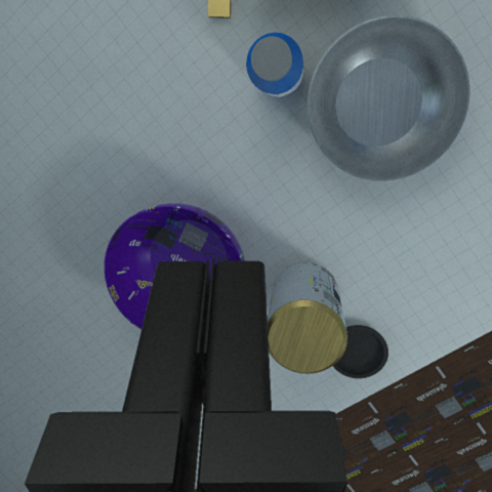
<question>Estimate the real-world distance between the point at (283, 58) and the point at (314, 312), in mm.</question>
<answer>207</answer>
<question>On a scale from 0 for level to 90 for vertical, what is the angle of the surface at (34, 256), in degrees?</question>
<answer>0</answer>
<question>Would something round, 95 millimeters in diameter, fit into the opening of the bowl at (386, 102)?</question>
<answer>yes</answer>
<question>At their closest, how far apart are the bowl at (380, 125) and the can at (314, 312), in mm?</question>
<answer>107</answer>
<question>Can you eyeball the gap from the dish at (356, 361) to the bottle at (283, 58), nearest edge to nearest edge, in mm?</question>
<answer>257</answer>
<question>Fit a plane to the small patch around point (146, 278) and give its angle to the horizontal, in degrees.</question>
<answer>45</answer>
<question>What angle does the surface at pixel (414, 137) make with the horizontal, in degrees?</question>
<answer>37</answer>
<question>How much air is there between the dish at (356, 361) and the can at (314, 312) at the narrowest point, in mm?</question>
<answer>20</answer>
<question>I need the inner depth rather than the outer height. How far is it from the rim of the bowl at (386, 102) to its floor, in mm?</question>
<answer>46</answer>
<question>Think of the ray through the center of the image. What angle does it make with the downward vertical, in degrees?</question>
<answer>18</answer>
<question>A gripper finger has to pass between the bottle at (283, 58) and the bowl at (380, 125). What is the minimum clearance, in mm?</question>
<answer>9</answer>
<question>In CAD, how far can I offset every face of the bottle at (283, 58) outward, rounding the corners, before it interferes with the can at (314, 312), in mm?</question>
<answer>174</answer>
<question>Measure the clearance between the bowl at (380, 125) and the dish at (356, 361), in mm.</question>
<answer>170</answer>
